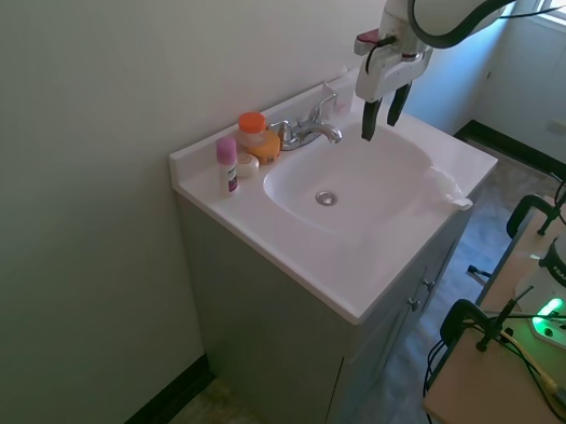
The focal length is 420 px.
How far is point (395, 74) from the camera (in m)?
0.722
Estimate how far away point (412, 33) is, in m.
0.672
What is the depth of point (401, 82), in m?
0.759
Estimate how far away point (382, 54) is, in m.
0.670
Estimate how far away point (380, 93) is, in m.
0.709
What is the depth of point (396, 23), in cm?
66.9
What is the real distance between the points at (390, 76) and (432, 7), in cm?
17.6
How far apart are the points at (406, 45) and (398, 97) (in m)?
0.148
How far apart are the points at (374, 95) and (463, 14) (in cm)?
20.0
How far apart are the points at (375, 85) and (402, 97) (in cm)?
14.9
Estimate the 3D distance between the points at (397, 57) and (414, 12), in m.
0.128
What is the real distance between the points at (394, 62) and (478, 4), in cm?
18.8
